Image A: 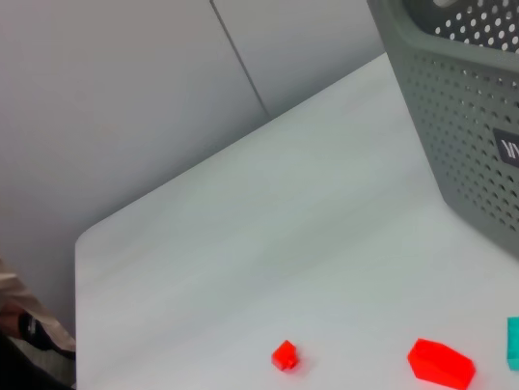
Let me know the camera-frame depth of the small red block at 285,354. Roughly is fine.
389 mm
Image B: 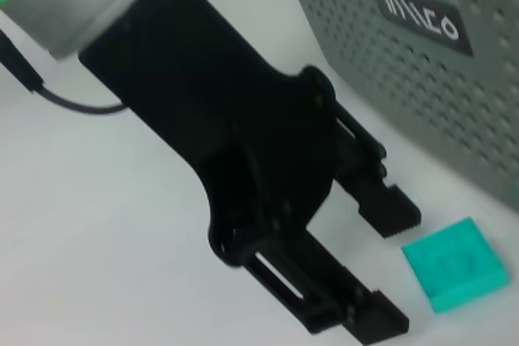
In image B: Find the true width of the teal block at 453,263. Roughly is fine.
31 mm
